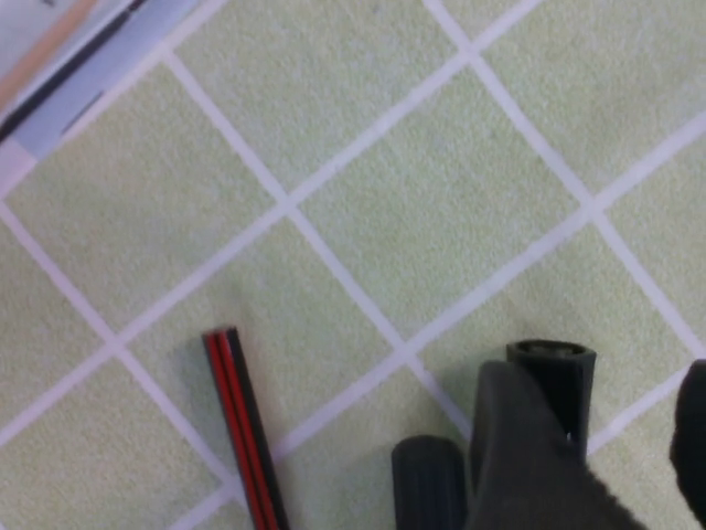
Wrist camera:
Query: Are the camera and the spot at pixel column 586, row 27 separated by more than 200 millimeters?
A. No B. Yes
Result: A.
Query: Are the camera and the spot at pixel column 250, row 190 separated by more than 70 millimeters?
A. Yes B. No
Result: A.
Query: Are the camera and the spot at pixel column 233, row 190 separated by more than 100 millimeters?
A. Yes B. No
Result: A.
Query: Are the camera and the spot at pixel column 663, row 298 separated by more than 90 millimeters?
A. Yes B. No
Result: A.
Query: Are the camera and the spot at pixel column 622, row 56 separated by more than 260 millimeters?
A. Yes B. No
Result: B.
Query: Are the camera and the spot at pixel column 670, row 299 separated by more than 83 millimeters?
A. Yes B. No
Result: A.
